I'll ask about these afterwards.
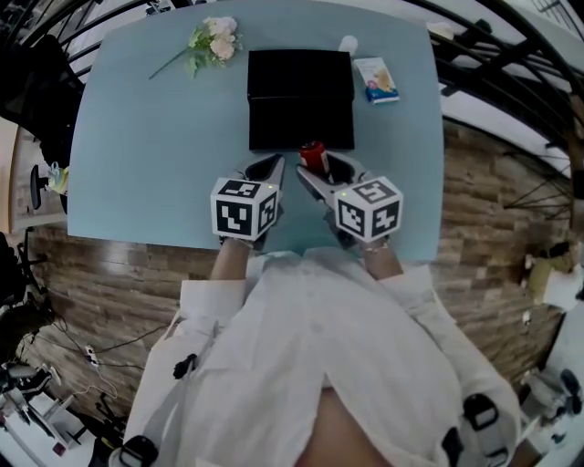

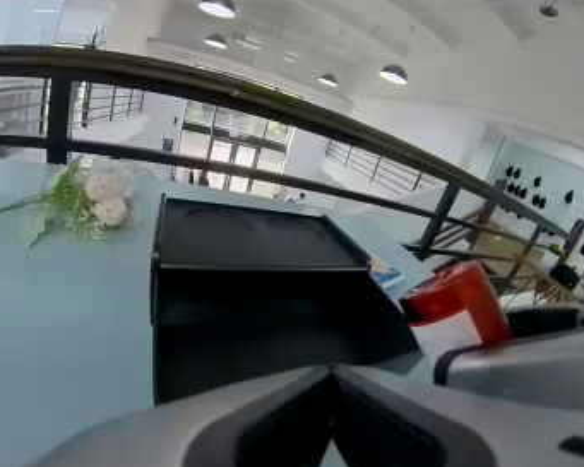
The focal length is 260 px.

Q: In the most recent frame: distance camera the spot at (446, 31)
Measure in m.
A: ~3.60 metres
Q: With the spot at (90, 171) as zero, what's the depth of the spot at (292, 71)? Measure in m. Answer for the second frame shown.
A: ~5.38 metres
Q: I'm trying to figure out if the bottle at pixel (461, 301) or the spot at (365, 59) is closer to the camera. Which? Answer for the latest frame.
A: The bottle at pixel (461, 301)
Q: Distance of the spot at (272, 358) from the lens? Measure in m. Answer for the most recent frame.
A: ~0.24 metres
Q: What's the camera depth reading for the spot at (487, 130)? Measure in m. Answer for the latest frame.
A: ~4.35 metres
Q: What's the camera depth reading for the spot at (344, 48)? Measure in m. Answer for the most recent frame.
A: ~5.26 metres
